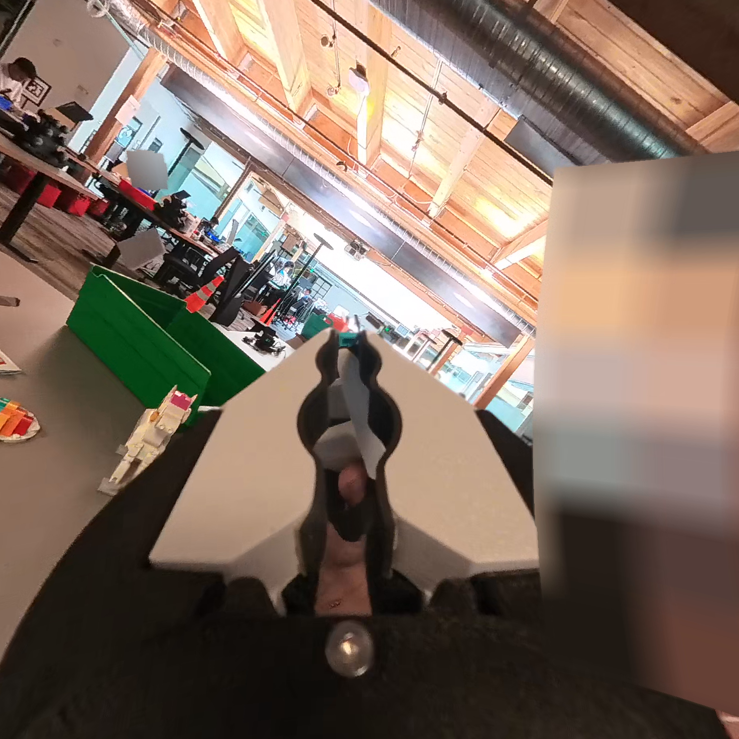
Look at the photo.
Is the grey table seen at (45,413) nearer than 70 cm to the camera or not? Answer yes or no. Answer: yes
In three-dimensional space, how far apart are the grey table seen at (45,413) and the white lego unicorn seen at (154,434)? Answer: 13.1 cm
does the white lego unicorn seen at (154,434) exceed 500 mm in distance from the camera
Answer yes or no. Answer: no
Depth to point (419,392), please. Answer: 10.3 cm
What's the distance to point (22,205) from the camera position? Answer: 287.2 cm
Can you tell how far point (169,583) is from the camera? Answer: 5.9 cm
